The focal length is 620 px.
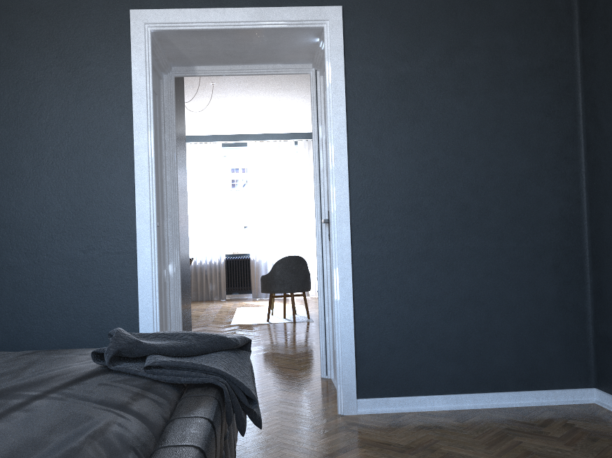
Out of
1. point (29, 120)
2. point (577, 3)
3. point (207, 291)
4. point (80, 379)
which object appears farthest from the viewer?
point (207, 291)

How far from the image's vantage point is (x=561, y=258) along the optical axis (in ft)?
11.7

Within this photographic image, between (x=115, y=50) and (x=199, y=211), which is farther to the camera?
(x=199, y=211)

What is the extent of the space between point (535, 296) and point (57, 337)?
2665mm

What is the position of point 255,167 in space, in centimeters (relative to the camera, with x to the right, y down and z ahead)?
(-90, -109, 1093)

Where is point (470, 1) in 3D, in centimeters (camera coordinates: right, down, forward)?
(93, -130, 356)

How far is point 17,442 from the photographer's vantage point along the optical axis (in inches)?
45.2

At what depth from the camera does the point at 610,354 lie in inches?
133

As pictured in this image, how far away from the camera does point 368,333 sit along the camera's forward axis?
3.47 metres

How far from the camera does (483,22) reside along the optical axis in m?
3.57

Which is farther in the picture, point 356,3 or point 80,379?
point 356,3

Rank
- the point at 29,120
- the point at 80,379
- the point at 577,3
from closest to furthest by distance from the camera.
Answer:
the point at 80,379 < the point at 29,120 < the point at 577,3

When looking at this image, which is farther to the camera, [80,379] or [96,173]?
[96,173]

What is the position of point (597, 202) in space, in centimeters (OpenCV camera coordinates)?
(161, -15, 347)

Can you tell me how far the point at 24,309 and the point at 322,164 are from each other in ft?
7.06

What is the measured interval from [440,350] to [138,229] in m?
1.81

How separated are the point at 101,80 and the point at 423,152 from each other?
1838mm

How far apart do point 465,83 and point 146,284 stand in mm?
2111

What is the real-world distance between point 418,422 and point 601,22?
2.34 metres

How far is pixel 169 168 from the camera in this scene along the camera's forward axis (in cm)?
432

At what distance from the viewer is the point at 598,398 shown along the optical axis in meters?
3.51

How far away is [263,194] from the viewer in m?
10.9

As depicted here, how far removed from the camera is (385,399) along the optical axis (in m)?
3.46
